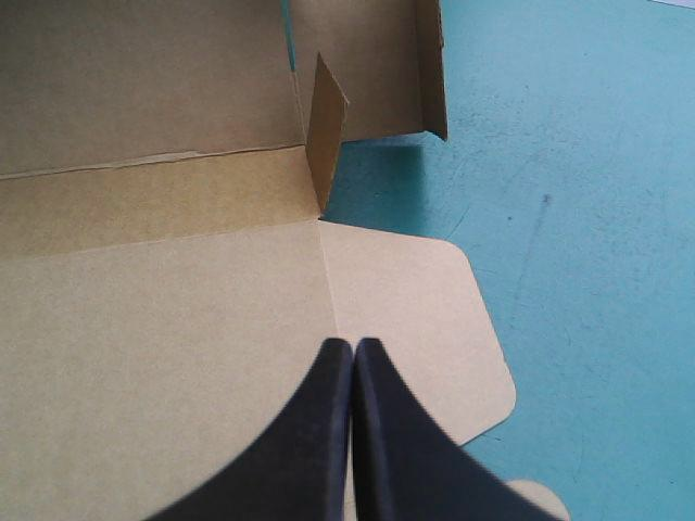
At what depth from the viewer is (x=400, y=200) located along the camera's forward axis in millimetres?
414

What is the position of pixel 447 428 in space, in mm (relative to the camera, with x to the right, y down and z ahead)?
(57, 107, 299)

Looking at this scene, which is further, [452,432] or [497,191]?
[497,191]

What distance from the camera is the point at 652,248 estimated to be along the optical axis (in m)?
0.388

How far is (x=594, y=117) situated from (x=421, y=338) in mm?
282

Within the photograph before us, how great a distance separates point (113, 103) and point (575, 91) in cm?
39.9

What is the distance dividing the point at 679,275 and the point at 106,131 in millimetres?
417

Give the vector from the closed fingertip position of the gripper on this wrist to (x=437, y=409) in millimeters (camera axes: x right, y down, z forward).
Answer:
(50, 67, 183)

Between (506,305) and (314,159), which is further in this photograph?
(314,159)

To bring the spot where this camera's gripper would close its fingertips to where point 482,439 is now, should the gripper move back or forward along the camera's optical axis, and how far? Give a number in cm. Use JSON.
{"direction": "forward", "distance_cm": 17.8}

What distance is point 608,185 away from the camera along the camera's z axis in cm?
42.7

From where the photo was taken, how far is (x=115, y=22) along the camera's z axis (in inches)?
14.74

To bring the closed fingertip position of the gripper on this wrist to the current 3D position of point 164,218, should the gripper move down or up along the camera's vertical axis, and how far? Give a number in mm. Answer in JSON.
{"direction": "up", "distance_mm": 44}

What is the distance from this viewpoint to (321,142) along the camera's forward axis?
391mm

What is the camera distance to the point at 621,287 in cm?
36.6

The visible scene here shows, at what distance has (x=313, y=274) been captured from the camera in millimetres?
359

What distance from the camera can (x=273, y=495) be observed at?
6.4 centimetres

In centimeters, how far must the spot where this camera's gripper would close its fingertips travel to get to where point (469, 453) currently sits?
20.5

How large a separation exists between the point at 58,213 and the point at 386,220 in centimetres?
23.1

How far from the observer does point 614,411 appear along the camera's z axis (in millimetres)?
311

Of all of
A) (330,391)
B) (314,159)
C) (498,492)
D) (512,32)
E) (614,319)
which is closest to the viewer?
(498,492)

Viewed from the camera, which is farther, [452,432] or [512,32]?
[512,32]

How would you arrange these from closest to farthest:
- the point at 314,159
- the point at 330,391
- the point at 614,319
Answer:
the point at 330,391, the point at 614,319, the point at 314,159

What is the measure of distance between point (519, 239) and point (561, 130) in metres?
0.137

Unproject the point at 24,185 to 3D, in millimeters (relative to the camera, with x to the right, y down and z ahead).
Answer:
(-226, -35, 381)

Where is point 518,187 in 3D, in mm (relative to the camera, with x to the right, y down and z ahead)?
(136, -38, 424)

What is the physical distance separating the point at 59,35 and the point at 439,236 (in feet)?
0.975
